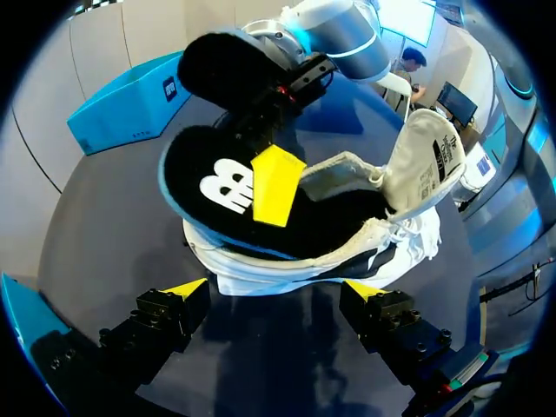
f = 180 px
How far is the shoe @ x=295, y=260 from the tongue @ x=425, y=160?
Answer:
107 millimeters.
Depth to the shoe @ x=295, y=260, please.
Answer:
110 millimeters.
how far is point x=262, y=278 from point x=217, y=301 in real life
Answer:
82 millimeters.
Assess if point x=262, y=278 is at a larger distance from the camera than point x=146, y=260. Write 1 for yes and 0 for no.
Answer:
0
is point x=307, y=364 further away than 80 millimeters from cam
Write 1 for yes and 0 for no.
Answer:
1
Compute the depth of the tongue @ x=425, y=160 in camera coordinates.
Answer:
85 millimeters.
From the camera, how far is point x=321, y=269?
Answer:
106 millimeters.
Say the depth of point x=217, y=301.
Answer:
168 millimeters.
